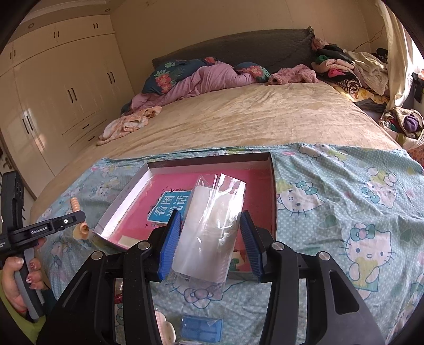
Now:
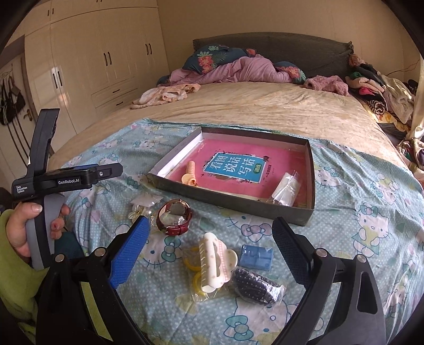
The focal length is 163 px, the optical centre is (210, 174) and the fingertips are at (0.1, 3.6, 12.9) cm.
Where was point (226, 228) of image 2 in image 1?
[168, 294]
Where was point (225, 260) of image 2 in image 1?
[164, 333]
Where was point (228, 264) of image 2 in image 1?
[167, 338]
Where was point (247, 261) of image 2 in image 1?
[188, 334]
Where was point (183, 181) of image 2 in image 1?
[126, 236]
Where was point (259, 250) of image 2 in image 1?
[201, 324]
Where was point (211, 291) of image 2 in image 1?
out of view
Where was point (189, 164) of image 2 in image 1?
[135, 212]
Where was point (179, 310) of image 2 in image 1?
out of view
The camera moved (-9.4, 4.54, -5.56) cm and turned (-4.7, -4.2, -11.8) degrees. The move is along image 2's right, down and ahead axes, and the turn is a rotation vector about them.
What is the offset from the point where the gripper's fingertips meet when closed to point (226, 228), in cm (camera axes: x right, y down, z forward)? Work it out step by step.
Match in image 1: (168, 294)
Lens distortion: too large to triangulate
Depth: about 23.2 cm
Right of the camera: about 2.4 cm
Down from the camera: about 8.1 cm
From the fingertips = (right, down, depth) - fingertips = (2.4, 8.1, 23.2) - (0.1, 3.6, 12.9) = (2.3, 4.5, 10.3) cm
Is that point where the fingertips would close? no
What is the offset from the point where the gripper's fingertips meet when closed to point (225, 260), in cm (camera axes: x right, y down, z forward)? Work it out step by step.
Match in image 1: (164, 333)
Lens distortion: too large to triangulate
Depth: about 17.9 cm
Right of the camera: about 1.8 cm
Down from the camera: about 10.5 cm
From the fingertips = (right, down, depth) - fingertips = (1.8, 10.5, 17.9) - (0.1, 3.6, 12.9) = (1.7, 6.9, 5.0) cm
Is that point where the fingertips would close? no
